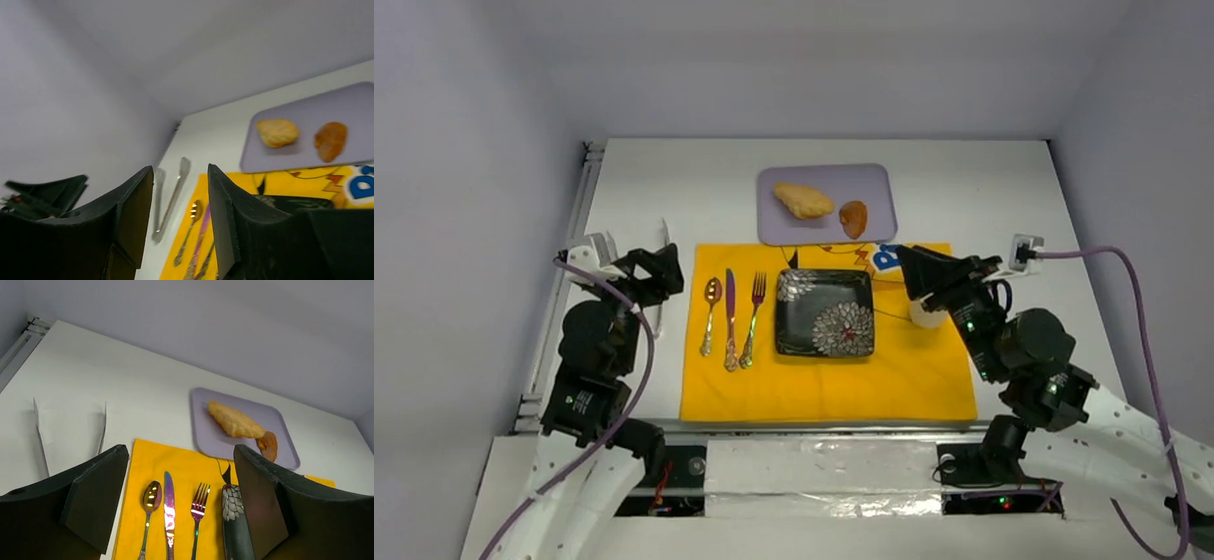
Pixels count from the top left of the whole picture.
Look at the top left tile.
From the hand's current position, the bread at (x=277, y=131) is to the right.
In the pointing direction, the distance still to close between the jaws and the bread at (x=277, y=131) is 27 centimeters.
